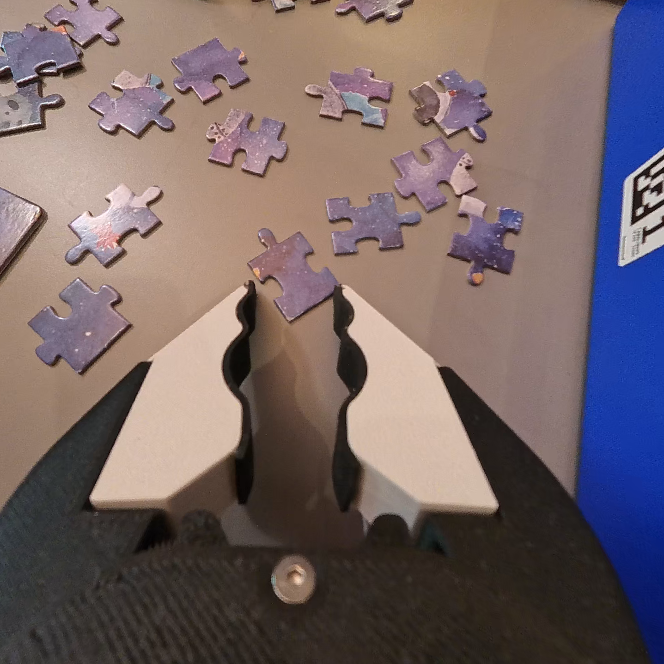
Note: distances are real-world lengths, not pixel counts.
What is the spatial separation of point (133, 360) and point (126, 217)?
66 mm

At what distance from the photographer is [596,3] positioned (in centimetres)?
21.6

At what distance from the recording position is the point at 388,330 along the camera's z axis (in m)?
0.108

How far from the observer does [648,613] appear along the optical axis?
0.108m

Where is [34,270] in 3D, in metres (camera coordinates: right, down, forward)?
(-0.130, -0.027, 0.149)

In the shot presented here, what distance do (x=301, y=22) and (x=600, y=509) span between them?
0.256 m

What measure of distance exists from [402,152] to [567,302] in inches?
3.95

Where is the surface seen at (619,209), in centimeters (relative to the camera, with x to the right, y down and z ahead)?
(11.6, -5.0, 16.4)

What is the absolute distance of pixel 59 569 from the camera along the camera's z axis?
0.169 ft

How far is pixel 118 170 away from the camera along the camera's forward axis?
0.164m

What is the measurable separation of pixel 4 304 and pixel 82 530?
14.0 centimetres

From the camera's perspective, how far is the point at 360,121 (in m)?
0.184

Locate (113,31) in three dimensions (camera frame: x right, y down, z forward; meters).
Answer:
(-0.117, -0.160, 0.183)

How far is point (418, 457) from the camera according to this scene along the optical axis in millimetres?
73

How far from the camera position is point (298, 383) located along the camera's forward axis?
15.0 cm

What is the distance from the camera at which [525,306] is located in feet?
0.552
